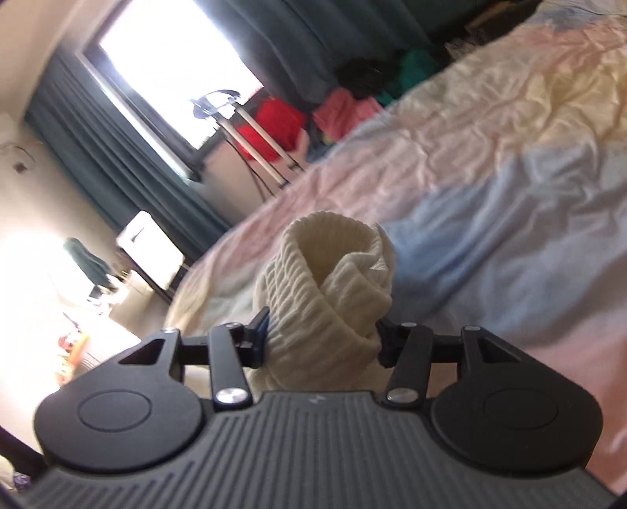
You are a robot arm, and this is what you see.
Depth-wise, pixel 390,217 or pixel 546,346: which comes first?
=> Between pixel 546,346 and pixel 390,217, the nearer to the camera turns out to be pixel 546,346.
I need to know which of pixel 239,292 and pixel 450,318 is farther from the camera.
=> Out of pixel 239,292 and pixel 450,318, the one further from the camera is pixel 239,292.
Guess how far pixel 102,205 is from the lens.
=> From where the picture was taken, pixel 102,205 is about 173.6 centimeters away.
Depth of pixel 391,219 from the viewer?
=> Pixel 391,219 is at a depth of 37.2 centimeters.
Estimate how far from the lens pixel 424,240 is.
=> The range from the camera to pixel 424,240 is 30.2 centimeters.
